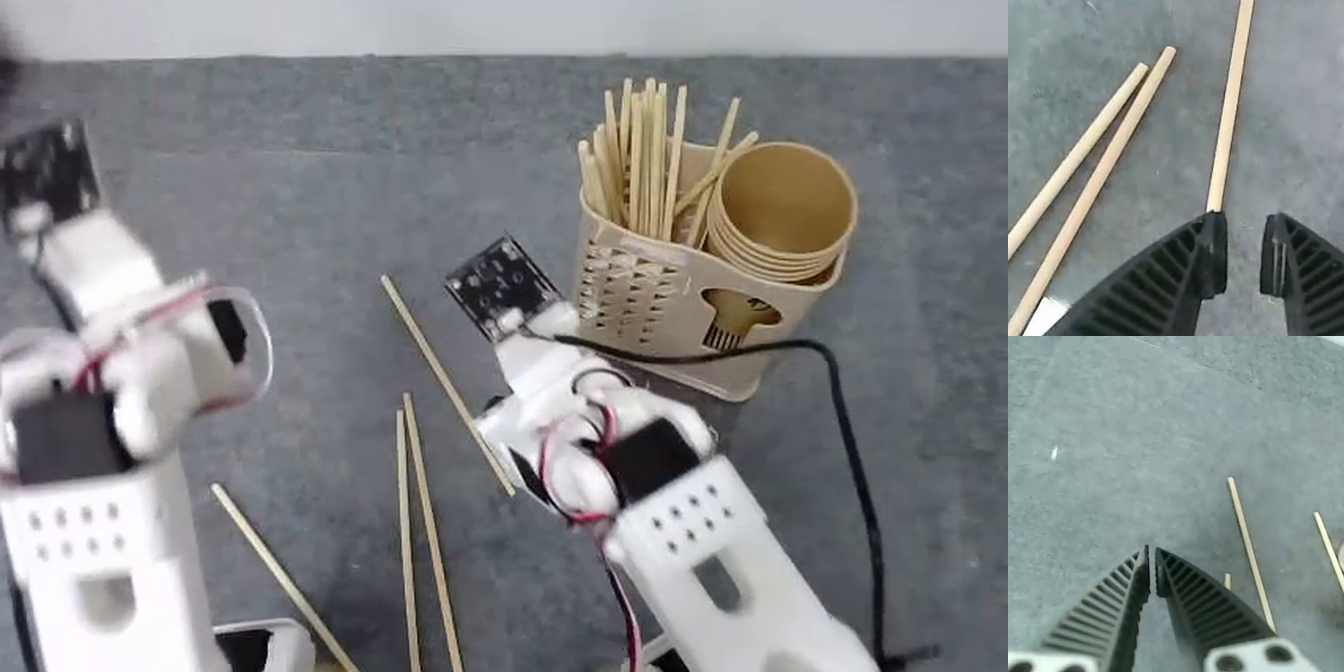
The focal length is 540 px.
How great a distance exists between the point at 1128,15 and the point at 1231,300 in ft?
0.41

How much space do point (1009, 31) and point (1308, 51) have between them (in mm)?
125

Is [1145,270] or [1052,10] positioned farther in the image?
[1052,10]

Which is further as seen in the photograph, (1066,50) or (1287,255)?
(1066,50)

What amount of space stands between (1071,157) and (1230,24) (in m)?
0.09

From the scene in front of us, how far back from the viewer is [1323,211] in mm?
216

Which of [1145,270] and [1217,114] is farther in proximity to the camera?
[1217,114]

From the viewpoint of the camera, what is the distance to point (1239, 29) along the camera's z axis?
228 mm

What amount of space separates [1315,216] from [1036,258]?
0.11m

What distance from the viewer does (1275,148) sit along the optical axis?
0.22 meters

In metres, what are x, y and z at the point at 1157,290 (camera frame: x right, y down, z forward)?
(-0.003, 0.023, 0.104)

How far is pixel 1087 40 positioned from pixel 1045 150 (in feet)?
0.16

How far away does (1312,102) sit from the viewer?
0.730ft

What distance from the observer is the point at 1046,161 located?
8.95 inches

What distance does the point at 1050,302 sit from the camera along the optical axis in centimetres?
22.0

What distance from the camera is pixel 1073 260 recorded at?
0.728ft

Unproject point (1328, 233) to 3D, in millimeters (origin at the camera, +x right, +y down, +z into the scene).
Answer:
(62, 27, 215)

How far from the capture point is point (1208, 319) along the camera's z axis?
0.704 ft

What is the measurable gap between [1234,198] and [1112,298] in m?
0.12

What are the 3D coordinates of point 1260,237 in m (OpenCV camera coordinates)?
(0.034, 0.028, 0.217)

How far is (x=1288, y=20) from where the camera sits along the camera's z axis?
0.23 m
